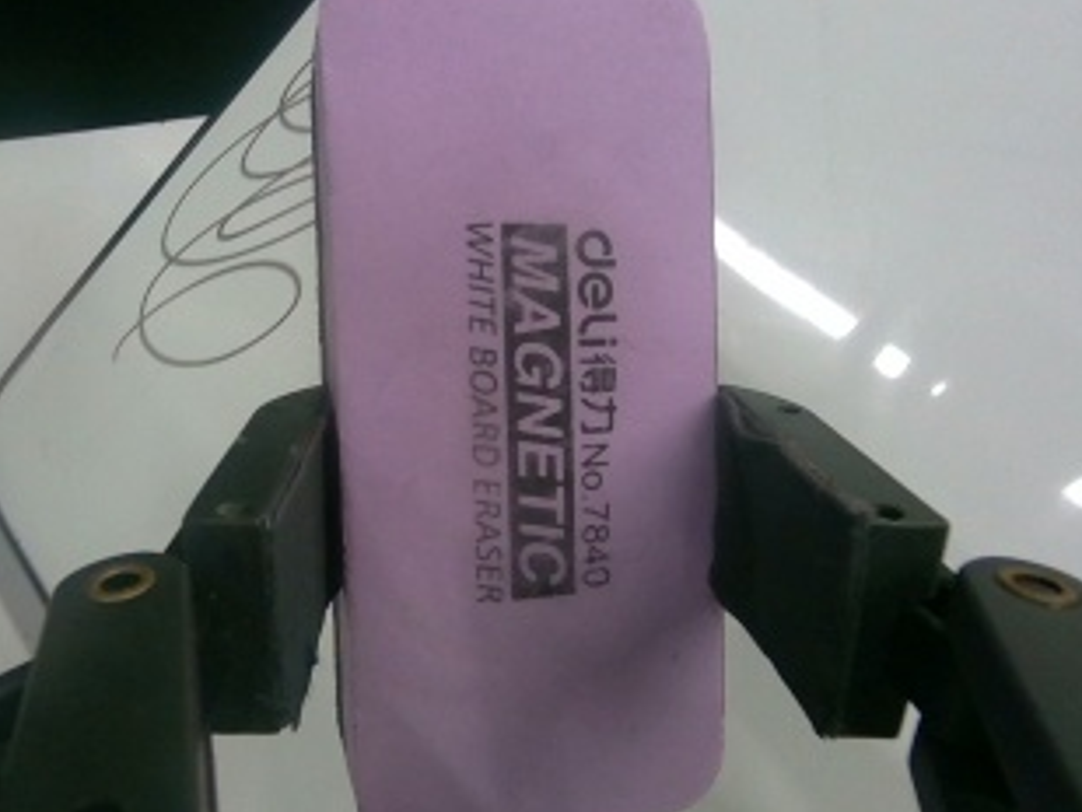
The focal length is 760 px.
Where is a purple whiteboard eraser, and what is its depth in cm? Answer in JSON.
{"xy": [512, 96], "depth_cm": 8.6}
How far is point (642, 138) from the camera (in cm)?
8.8
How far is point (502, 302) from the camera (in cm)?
8.7
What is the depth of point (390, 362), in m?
0.086
